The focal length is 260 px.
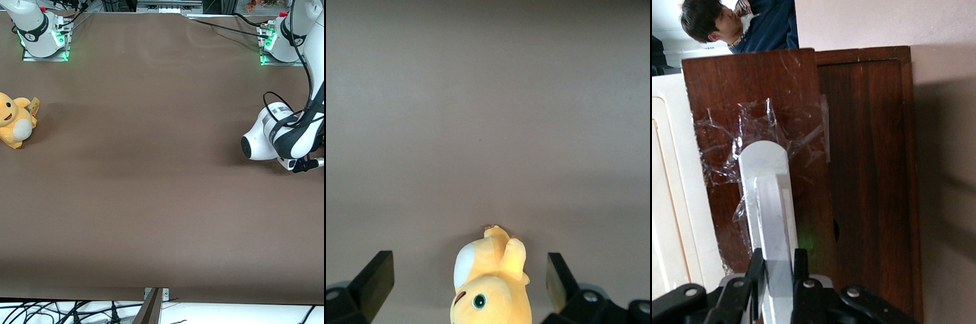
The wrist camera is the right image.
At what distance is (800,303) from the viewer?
9.6cm

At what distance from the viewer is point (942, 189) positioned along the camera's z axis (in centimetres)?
25.7

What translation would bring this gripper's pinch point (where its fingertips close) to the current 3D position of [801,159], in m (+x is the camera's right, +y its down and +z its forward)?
(0.015, -0.057, 0.008)

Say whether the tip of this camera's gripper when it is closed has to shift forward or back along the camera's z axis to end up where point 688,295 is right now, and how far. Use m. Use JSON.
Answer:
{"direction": "back", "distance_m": 0.061}

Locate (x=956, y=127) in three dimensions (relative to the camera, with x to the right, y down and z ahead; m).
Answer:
(0.118, -0.028, 0.226)

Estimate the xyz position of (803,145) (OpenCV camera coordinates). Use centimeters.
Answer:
(-0.7, -1.0, 16.8)

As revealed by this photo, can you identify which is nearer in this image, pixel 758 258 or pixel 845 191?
pixel 758 258

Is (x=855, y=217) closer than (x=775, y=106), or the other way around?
(x=775, y=106)

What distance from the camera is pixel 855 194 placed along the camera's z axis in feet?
0.918

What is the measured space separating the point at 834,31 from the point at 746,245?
15.51 inches

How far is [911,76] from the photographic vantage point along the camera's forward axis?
0.885ft

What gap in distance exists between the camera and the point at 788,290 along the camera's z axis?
14.0 centimetres

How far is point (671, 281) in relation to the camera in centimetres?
25.4

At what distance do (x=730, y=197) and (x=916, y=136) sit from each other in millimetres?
204

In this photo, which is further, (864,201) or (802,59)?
(864,201)

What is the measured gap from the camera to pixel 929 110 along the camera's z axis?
25.4 cm

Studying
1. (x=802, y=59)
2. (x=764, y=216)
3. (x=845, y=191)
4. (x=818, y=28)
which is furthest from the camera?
(x=818, y=28)

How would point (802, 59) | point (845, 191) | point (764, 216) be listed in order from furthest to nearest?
1. point (845, 191)
2. point (802, 59)
3. point (764, 216)

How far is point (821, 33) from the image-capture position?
20.04 inches

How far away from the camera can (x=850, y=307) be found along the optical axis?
101mm

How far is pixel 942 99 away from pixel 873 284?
8.37 inches

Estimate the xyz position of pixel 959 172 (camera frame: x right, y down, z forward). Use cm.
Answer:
(12.4, 0.9, 23.1)

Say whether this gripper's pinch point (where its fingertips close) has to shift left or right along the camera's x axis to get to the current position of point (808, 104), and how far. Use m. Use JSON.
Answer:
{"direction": "right", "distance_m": 0.019}

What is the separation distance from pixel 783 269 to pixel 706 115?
100 millimetres

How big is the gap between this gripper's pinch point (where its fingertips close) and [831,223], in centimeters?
4.2

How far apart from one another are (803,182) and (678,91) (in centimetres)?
15.0
